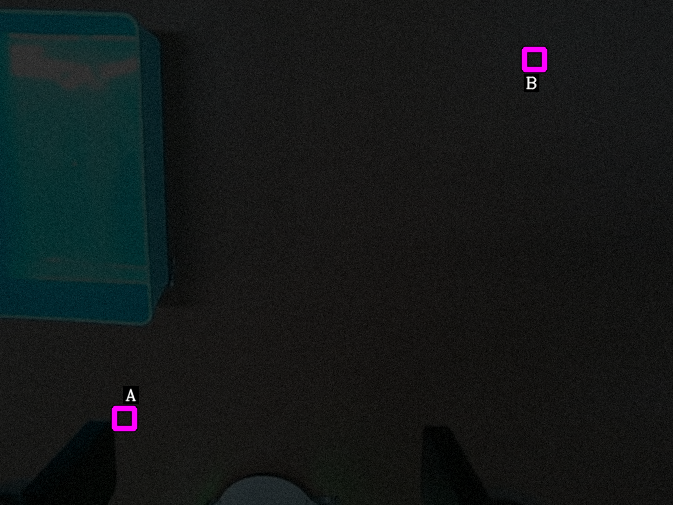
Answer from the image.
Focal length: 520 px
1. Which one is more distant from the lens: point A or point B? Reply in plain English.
Between point A and point B, the object deeper in the scene is point A.
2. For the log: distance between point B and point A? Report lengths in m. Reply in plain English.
distance from point B to point A is roughly 0.696 metres
